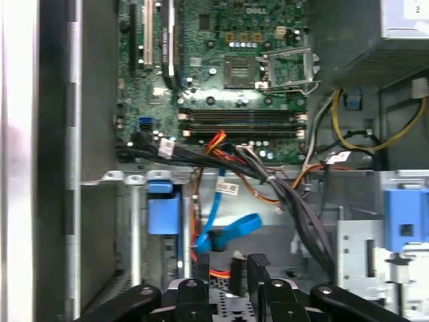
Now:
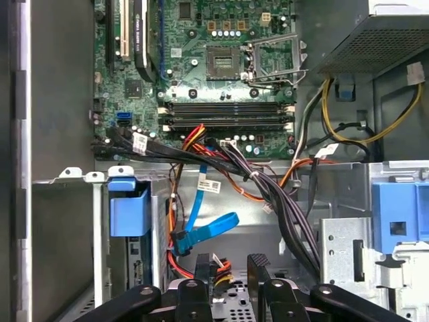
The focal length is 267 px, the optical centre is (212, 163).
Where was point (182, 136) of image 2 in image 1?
[201, 141]
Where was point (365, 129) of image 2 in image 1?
[371, 136]
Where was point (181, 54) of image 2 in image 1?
[200, 63]
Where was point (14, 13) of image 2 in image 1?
[66, 31]
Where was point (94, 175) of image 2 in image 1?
[134, 178]
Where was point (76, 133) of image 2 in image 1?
[104, 137]
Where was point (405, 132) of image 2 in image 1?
[409, 141]
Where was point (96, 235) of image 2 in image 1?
[135, 233]
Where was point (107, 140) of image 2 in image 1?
[130, 143]
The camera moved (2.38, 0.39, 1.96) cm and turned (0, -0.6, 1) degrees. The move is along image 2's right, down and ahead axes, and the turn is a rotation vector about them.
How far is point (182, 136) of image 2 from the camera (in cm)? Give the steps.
Same point in image 1: (201, 141)
Lens distortion: small
Without the rotation = (201, 141) rotated by (0, 0.6, -1) degrees = (203, 141)
Parallax in x = 203 - 182 = 21 px
Pixels from centre = 203 - 212 = -9 px
Depth = (focal length * move right - pixels from centre * move ahead) / parallax = (267 * 2.38 - (-9) * 1.96) / 21 = (635.46 - (-17.64)) / 21 = 653.1 / 21 = 31.1 cm
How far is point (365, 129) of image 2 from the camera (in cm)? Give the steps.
Same point in image 1: (371, 136)
Lens distortion: small
Without the rotation = (371, 136) rotated by (0, 0.6, -1) degrees = (374, 133)
Parallax in x = 374 - 365 = 9 px, too small to triangulate
Depth by eye ~ 33.6 cm
